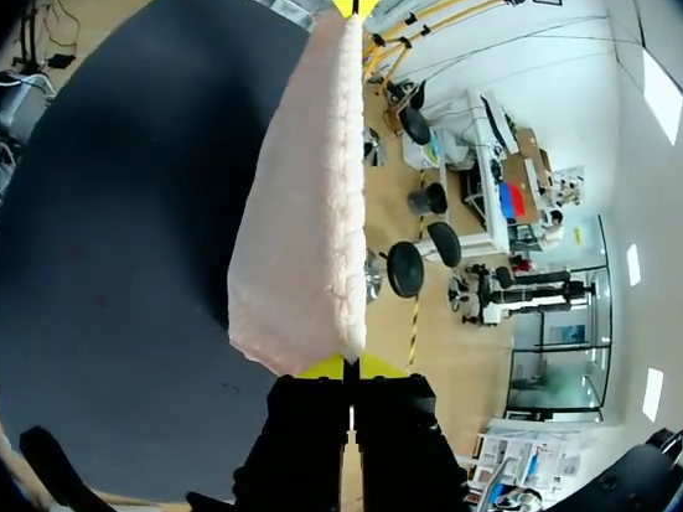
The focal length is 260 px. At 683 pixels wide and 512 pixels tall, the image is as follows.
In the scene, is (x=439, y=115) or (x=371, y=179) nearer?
(x=371, y=179)

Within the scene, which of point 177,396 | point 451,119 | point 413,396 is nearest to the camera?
point 413,396

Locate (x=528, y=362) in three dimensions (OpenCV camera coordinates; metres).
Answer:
(3.242, 1.850, 3.405)

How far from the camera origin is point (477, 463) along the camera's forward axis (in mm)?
1853

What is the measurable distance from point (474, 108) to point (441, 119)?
1.678 feet

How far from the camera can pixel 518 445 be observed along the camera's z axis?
6.951 ft

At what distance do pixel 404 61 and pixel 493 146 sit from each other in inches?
41.34

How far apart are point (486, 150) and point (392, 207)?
2.760ft

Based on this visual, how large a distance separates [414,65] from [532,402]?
5081 mm

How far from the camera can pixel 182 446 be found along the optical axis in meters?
0.27

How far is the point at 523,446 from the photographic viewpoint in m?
2.05

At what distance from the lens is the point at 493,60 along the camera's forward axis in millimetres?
1423

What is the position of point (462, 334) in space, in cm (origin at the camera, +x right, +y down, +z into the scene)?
(125.5, 80.8, 241.5)

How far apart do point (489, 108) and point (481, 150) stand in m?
0.47

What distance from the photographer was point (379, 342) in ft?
5.33

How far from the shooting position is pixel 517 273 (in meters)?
3.92

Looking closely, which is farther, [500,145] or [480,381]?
[480,381]

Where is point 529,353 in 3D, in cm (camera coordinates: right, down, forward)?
(326.3, 169.7, 343.8)

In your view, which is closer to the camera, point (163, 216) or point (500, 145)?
point (163, 216)

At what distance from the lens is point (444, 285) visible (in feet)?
7.43

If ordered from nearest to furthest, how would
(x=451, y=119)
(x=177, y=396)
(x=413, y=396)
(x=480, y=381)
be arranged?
(x=413, y=396) → (x=177, y=396) → (x=451, y=119) → (x=480, y=381)

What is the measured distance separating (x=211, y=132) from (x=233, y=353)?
38.1 centimetres

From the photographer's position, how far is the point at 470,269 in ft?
8.43
